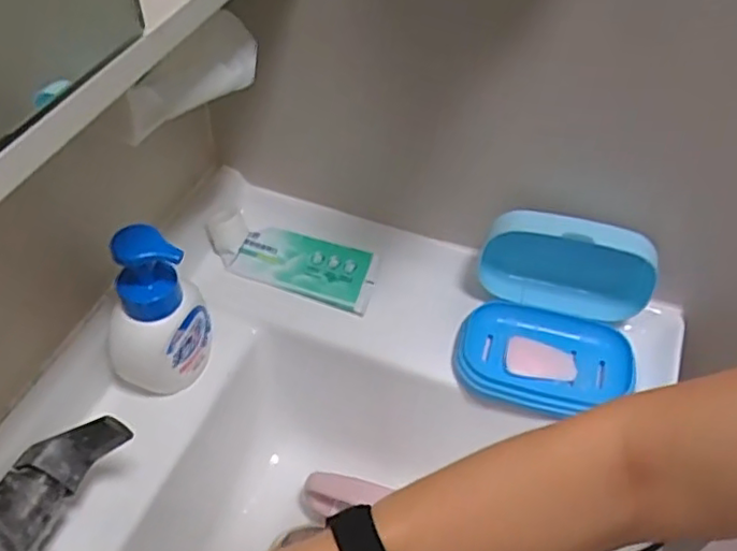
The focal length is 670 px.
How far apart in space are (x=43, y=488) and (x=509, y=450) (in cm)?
30.9

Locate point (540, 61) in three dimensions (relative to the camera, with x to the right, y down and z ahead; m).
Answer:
(0.127, -0.158, 0.491)

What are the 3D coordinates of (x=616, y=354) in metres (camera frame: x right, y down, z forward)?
(0.219, 0.070, 0.587)

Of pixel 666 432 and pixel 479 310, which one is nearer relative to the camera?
pixel 666 432

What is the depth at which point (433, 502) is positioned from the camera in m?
0.347

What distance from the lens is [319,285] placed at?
64.2 cm

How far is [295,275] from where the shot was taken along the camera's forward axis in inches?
25.51

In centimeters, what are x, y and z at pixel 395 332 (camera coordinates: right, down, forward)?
(2.5, 5.3, 61.7)

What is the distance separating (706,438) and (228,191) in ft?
1.699

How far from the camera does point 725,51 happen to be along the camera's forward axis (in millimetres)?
470

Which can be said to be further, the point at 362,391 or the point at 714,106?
the point at 362,391

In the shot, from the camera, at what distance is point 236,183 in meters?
0.696

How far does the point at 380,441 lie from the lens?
639 mm

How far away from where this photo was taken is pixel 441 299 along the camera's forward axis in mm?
639

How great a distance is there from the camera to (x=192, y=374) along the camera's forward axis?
577 millimetres

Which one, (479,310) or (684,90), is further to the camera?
(479,310)

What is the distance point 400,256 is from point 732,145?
30.4cm

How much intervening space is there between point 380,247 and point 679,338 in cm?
28.9

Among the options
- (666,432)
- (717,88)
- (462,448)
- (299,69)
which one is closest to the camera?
(666,432)

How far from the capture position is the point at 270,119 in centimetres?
63.9

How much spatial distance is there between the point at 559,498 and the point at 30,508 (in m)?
0.333

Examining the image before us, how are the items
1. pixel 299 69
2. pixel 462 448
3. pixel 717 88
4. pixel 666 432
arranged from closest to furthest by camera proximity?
pixel 666 432 → pixel 717 88 → pixel 299 69 → pixel 462 448

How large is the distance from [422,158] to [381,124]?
0.200ft
